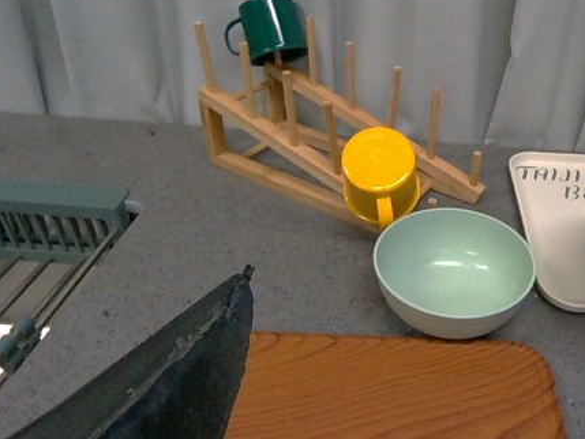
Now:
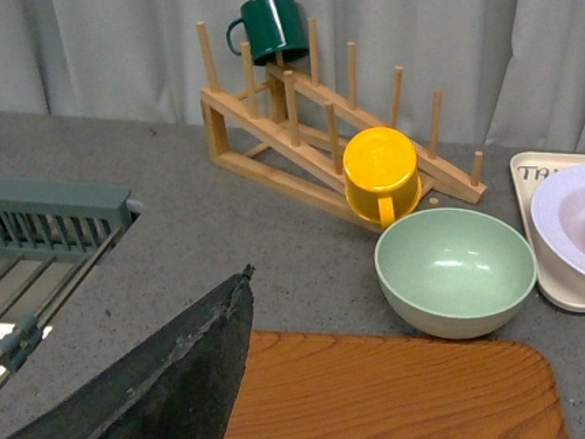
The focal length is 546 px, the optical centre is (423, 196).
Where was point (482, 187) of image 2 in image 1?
[480, 187]
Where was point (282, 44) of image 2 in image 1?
[281, 44]
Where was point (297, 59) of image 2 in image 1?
[296, 59]
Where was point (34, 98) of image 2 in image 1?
[32, 99]
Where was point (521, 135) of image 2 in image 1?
[520, 135]
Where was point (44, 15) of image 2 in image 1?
[41, 15]
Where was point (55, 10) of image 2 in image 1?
[52, 10]
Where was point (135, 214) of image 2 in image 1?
[133, 215]
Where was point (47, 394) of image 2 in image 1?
[44, 396]
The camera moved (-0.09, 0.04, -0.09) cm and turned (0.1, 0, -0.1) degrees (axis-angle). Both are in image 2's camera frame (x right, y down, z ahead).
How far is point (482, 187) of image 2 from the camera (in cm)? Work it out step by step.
In image 1: (480, 187)
Lens distortion: small
Without the rotation = (480, 187) rotated by (-0.1, 0, 0.1) degrees = (480, 188)
Disparity in x = 480 - 482 = -2 px, too small to triangulate
Estimated depth: about 64.0 cm
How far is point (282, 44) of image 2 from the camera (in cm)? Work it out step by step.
In image 1: (281, 44)
Lens distortion: small
Without the rotation = (281, 44) rotated by (-0.1, 0, 0.1) degrees = (281, 45)
Disparity in x = 281 - 282 = -1 px, too small to triangulate
Estimated depth: about 64.0 cm
